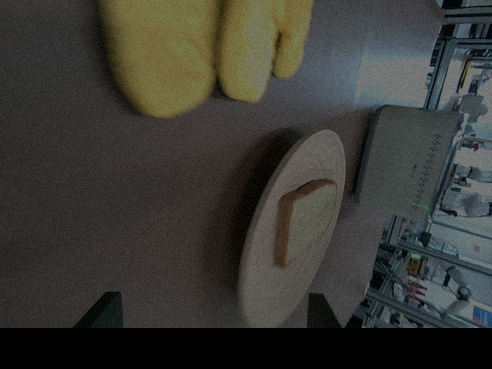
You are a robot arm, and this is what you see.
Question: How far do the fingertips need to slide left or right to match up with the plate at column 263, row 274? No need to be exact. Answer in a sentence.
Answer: With respect to the gripper tips, the lateral displacement of the plate at column 263, row 274 is 0.05 metres to the right.

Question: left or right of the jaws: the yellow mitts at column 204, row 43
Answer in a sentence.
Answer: Horizontally, the yellow mitts at column 204, row 43 are offset from the gripper to the left.

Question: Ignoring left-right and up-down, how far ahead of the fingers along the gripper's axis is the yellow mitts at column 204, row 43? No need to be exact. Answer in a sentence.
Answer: To be level with the yellow mitts at column 204, row 43, the gripper must still advance 0.09 metres.

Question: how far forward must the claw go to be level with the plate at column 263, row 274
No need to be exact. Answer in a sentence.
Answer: The forward distance from the fingertips along the gripper's axis to the plate at column 263, row 274 is 0.26 metres.

